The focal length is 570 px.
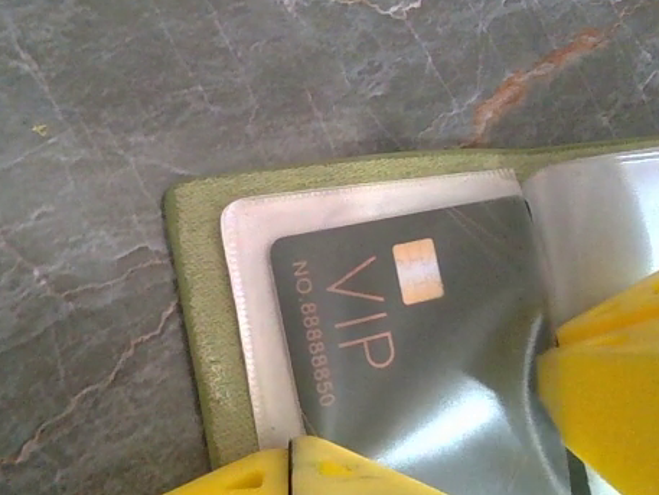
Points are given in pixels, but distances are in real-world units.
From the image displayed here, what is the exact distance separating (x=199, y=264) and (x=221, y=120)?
27 millimetres

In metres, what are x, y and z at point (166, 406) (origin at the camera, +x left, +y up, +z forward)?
(0.026, -0.026, 0.089)

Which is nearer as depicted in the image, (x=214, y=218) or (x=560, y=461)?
(x=214, y=218)

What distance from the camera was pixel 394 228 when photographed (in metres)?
0.107

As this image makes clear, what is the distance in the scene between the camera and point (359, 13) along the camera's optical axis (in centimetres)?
11.9

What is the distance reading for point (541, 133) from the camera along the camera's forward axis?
138 mm

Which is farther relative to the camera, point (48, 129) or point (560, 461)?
point (560, 461)

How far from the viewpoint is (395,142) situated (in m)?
0.118

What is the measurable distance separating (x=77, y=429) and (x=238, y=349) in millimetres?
27

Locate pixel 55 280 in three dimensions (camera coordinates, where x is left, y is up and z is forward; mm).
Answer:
(42, -5, 85)

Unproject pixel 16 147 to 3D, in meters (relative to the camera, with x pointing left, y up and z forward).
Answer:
(0.049, 0.015, 0.085)

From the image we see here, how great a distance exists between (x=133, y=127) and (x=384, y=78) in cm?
5.3

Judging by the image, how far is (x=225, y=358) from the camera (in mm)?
92

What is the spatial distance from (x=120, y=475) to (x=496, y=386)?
70mm

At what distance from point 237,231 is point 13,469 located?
4.9 centimetres

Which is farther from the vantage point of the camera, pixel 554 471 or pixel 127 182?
pixel 554 471

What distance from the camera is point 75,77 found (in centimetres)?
9.1

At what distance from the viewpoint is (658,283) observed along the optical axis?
11.8cm

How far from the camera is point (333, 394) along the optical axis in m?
0.096

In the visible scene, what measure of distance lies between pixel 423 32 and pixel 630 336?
74mm

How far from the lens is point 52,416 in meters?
0.082
